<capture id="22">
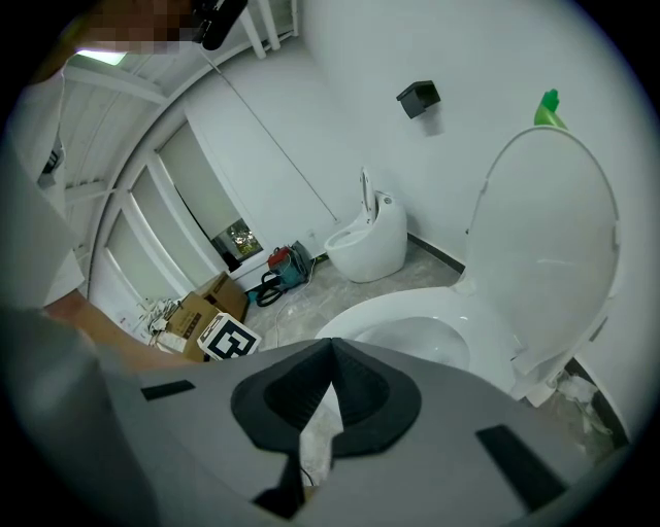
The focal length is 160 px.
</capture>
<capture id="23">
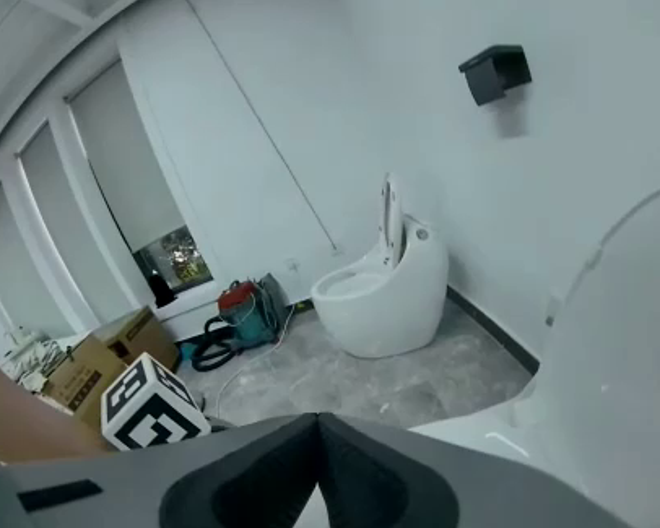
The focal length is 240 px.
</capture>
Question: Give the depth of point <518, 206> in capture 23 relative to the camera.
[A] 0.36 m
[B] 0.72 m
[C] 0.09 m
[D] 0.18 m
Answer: B

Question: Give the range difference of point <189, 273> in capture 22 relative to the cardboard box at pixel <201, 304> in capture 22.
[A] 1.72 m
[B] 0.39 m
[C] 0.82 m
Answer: C

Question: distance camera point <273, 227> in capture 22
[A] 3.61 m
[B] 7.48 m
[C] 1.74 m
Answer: C

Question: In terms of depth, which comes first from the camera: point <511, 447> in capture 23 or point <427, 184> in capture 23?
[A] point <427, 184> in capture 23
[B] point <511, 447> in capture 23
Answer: B

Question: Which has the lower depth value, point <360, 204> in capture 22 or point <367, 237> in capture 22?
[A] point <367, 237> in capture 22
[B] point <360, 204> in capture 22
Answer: A

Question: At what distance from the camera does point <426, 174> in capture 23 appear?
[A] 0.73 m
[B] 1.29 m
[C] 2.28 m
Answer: B

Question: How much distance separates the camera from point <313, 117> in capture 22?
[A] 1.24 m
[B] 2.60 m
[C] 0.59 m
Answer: A

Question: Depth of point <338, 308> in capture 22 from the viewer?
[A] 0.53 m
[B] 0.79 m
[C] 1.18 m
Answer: C

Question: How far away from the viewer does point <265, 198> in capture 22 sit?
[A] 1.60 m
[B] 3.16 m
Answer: A

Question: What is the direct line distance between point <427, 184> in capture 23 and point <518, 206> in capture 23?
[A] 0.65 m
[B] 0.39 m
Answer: A

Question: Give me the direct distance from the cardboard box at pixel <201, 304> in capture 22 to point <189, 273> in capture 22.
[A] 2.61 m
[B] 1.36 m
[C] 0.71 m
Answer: B

